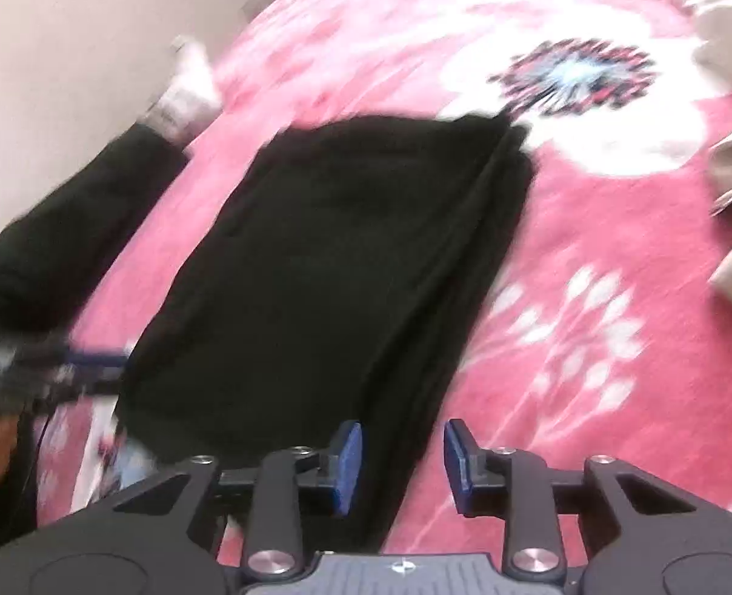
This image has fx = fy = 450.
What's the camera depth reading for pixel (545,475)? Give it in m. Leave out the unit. 0.082
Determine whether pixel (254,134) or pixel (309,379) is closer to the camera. pixel (309,379)
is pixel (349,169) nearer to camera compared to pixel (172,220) yes
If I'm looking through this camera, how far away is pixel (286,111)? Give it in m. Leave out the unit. 0.424
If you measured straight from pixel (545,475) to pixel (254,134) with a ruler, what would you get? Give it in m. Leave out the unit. 0.425
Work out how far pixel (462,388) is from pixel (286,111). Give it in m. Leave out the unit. 0.344
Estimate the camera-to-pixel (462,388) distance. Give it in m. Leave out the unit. 0.203
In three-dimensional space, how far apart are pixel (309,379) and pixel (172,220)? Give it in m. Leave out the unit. 0.274
